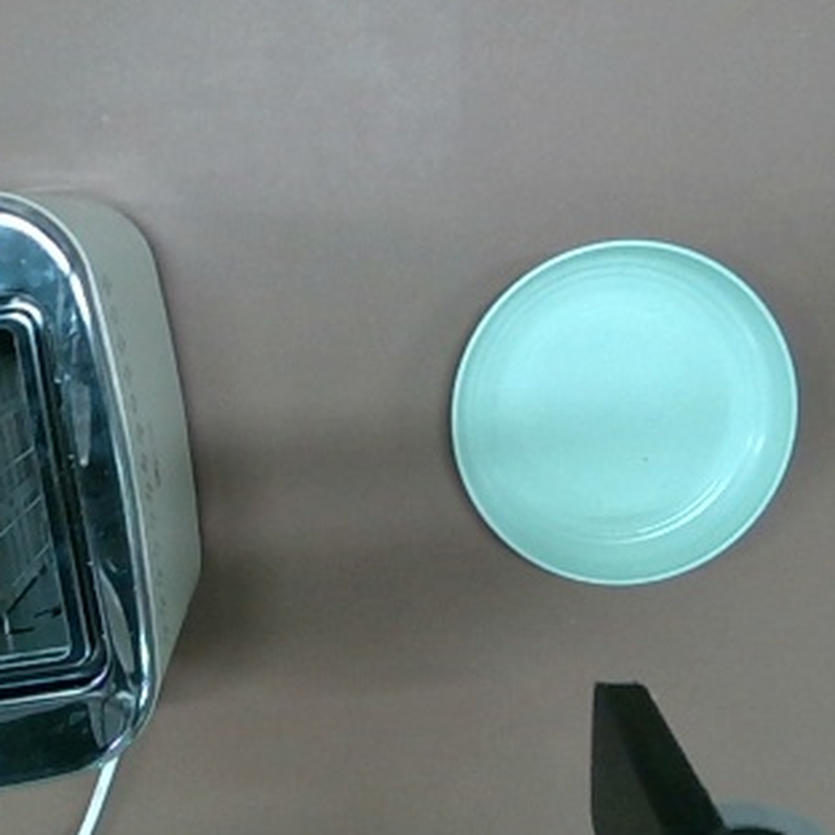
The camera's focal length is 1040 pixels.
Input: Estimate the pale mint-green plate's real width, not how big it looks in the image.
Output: 20.0 centimetres.
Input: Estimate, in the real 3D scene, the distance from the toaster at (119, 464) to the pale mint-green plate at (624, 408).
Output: 31.2 centimetres.
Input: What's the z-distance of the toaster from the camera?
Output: 42.0 centimetres.
